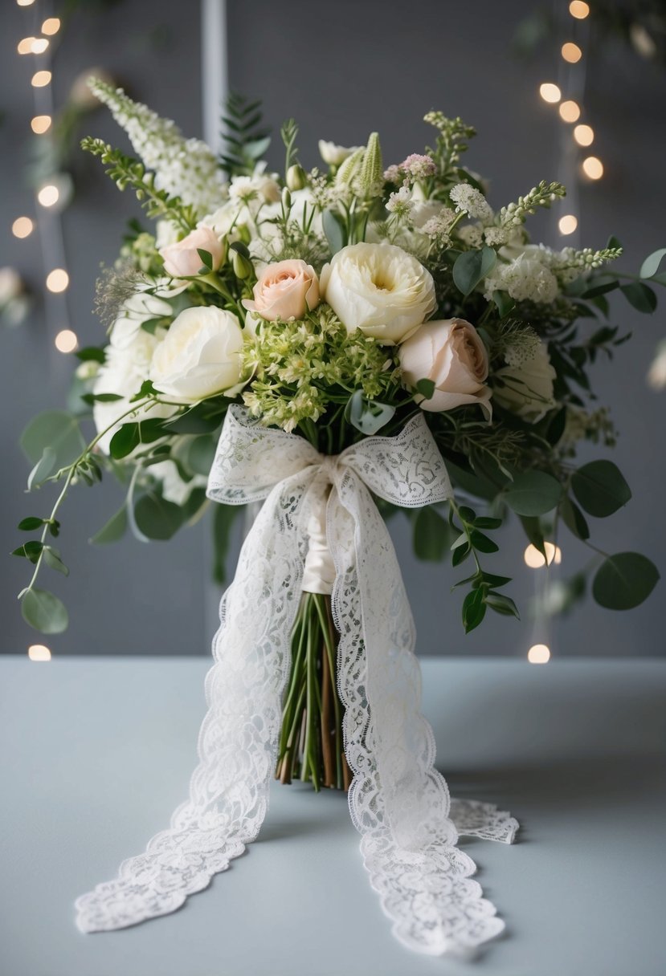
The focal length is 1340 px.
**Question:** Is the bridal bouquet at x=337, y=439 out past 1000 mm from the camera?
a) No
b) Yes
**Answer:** a

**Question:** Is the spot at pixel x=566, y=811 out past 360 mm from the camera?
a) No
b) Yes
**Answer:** b

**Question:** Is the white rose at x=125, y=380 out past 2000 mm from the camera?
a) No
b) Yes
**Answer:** a

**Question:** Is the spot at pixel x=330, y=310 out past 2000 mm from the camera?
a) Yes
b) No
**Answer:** b

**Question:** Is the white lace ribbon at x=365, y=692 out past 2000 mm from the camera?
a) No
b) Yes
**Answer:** a

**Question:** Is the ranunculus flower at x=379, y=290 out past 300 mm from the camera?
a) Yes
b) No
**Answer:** a

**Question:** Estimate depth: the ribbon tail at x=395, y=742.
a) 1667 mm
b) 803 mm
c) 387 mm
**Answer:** b

